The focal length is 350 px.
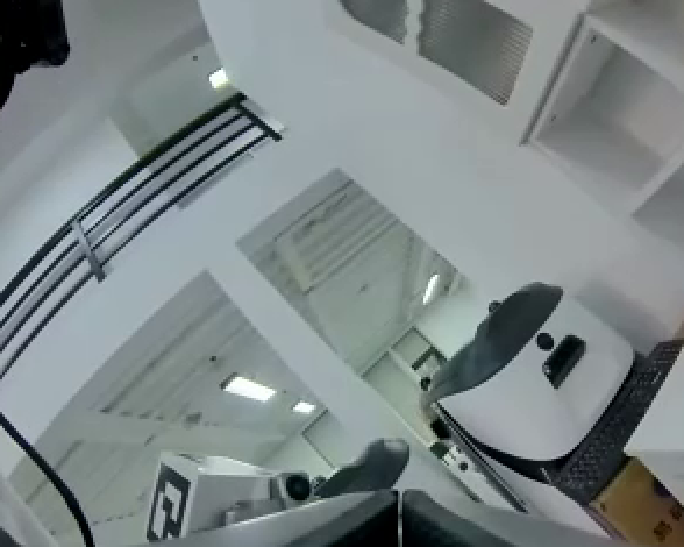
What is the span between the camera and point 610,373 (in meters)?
0.750

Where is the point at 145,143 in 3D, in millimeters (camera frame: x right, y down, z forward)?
(-2300, -1541, 3942)

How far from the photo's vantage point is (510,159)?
1034mm

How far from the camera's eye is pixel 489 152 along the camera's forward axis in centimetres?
109.1

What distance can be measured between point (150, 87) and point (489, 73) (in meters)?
4.137

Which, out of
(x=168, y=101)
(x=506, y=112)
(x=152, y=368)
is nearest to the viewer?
(x=506, y=112)

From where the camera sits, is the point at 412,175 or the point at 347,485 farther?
the point at 412,175

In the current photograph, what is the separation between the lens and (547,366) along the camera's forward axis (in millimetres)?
789

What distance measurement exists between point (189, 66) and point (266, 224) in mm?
2984

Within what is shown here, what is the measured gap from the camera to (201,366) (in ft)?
9.810

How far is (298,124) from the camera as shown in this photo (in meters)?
2.198

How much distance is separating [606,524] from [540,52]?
86.0cm

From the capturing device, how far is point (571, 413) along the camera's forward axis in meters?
0.725

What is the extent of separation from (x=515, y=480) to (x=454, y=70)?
1.062 meters

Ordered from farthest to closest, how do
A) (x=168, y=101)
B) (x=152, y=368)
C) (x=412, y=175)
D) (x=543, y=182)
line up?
(x=168, y=101)
(x=152, y=368)
(x=412, y=175)
(x=543, y=182)

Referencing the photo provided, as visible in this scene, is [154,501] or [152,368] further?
[152,368]

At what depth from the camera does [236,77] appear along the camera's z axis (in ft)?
8.304

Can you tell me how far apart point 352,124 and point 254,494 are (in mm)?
1748

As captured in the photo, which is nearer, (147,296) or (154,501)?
(154,501)

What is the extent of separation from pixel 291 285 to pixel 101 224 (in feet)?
5.126

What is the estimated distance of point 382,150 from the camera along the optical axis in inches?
64.19

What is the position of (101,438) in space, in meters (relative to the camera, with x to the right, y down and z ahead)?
(-1.928, 1.201, 2.375)

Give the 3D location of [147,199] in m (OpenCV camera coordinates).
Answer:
(-1.393, -0.551, 2.465)
